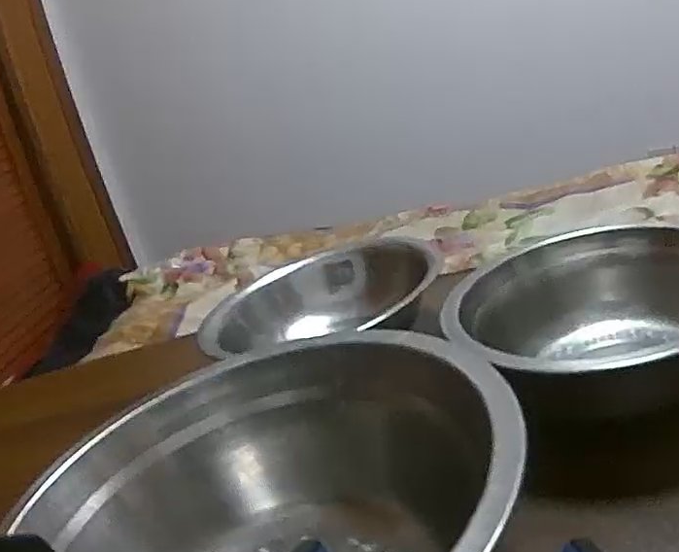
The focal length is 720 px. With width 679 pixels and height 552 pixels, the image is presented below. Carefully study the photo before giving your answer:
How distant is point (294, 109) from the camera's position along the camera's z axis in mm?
2207

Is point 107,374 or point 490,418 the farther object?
point 107,374

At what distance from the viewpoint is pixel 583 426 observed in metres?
0.25

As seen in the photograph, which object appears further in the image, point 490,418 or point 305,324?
point 305,324

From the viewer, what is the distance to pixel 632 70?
190.3cm

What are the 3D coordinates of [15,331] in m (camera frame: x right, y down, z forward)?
(-0.633, 0.086, 1.299)

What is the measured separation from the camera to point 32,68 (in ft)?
7.07

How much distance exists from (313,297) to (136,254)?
226.1 centimetres

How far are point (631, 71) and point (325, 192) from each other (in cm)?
100.3

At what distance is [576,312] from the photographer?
312 millimetres

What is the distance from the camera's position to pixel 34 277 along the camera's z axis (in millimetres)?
1382

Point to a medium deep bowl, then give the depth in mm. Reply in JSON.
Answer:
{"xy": [329, 294], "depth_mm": 407}

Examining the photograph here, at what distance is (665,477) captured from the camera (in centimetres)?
21.2

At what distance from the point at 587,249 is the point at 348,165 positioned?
1956 mm

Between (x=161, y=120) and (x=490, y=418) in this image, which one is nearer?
(x=490, y=418)

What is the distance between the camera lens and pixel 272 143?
226.6cm

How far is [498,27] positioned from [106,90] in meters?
1.30

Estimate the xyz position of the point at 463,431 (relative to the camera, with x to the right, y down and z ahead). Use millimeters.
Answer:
(32, 40, 184)
